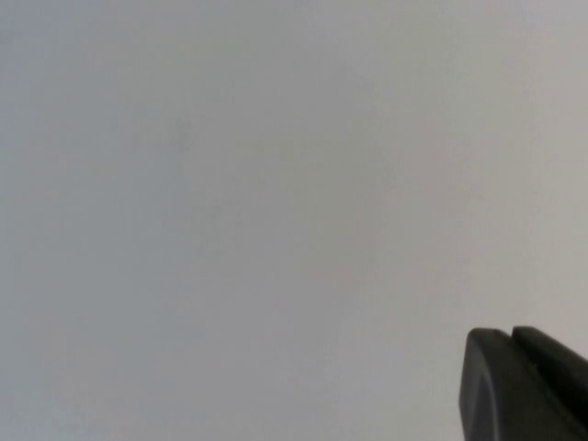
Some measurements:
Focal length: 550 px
- How far away does the spot at (570, 385) sit from the point where this was shot? Round it.
- The depth of the spot at (570, 385) is 9 centimeters.
- Calculate the distance from the spot at (285, 236) to the spot at (213, 54). Round it.
- The vector from the spot at (285, 236) to the spot at (213, 54) has a length of 13 centimeters.
- Give an estimate of the distance between the spot at (254, 47) and the spot at (396, 157). Round it.
- The straight-line distance between the spot at (254, 47) and the spot at (396, 157) is 11 centimeters.
- How much distance separates the camera from the spot at (338, 74)? Round it.
- From the lens, the spot at (338, 74) is about 36 centimeters away.
- How much is the distance from the spot at (338, 74) to the spot at (570, 385)? Round it.
- Measured in 3D, the distance from the spot at (338, 74) to the spot at (570, 385) is 29 centimeters.
- Depth reading at the spot at (396, 157)? Round it.
- The spot at (396, 157) sits 36 centimeters from the camera.
- Check whether the distance from the camera to the spot at (353, 87) is below 20 centimeters. (Y/N)
- N.
- The spot at (285, 236) is how far from the camera? Round it.
- The spot at (285, 236) lies at roughly 37 centimeters from the camera.
